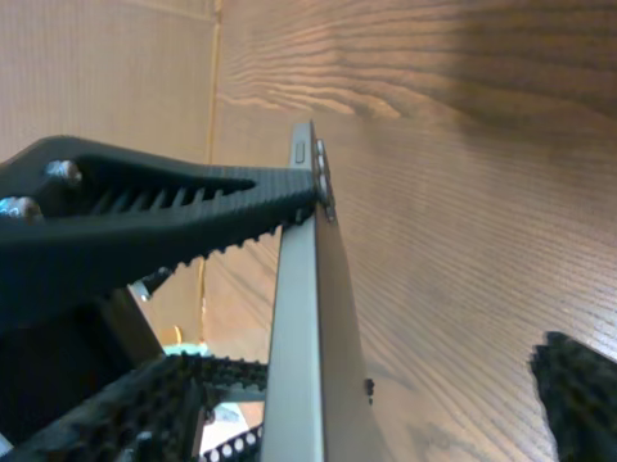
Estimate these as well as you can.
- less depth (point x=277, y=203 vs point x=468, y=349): point x=277, y=203
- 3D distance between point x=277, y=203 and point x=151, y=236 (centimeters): 2.6
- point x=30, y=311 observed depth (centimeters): 7.2
